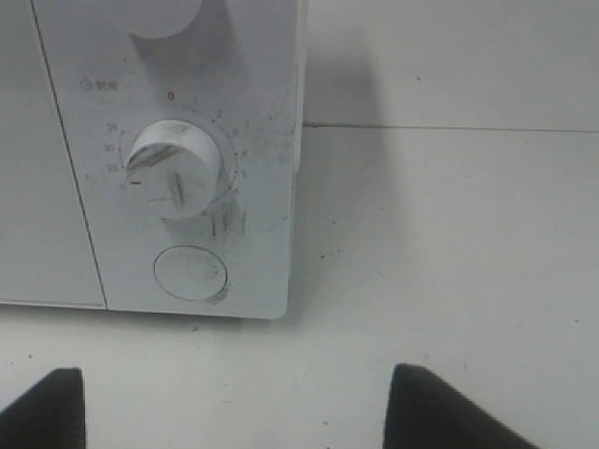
**Compared with the microwave at (92, 154), is the round button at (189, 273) down or up in the picture?**
down

**State which side of the image the microwave at (92, 154) should be moved toward to align with the gripper.**
right

**Compared to the microwave at (92, 154), does the round button lie to the left or the right in this wrist-camera image?**
right

**Hey, if I nudge the gripper 30 centimeters forward, are the fingertips going to end up short of the round button? True or false?**
false

**Advancing 30 centimeters: do the gripper fingertips stop short of the microwave at (92, 154)? True or false?**
false

